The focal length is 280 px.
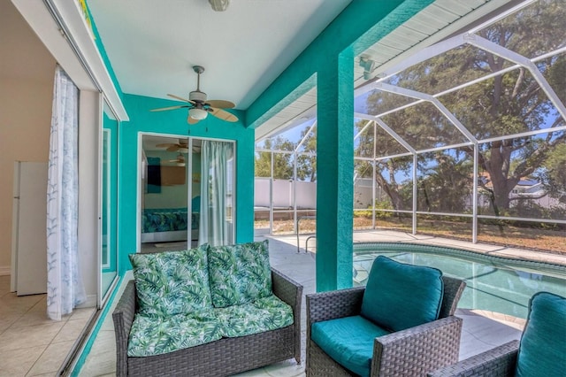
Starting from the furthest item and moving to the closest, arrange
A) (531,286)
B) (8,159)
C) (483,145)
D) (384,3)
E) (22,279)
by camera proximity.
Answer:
(483,145)
(531,286)
(8,159)
(22,279)
(384,3)

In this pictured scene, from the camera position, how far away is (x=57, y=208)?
259 centimetres

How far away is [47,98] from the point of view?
3965 millimetres

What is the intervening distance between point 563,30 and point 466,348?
4.04 m

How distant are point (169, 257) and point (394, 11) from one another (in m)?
2.48

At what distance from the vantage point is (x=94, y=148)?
3.02 meters

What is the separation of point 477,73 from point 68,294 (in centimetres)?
643

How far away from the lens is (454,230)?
291 inches

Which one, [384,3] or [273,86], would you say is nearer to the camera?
[384,3]

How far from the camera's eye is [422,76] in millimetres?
4992

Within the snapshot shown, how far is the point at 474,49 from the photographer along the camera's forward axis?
164 inches

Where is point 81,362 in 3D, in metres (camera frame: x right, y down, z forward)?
(-1.51, 1.31, 2.08)

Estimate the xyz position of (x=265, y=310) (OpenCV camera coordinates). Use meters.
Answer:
(-0.13, 0.92, 2.09)

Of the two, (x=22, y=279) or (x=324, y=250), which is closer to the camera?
(x=324, y=250)

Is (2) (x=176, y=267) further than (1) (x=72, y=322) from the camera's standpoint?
No

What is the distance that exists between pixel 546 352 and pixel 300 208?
7.63m

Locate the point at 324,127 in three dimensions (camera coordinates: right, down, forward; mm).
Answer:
(401, -591, 2705)

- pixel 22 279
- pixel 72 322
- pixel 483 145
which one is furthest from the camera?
pixel 483 145

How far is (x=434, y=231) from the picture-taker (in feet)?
25.6

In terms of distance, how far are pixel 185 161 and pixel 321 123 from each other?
3156 mm

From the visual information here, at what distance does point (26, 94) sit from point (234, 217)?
3563 mm

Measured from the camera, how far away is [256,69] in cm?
360

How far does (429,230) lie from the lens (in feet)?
26.0
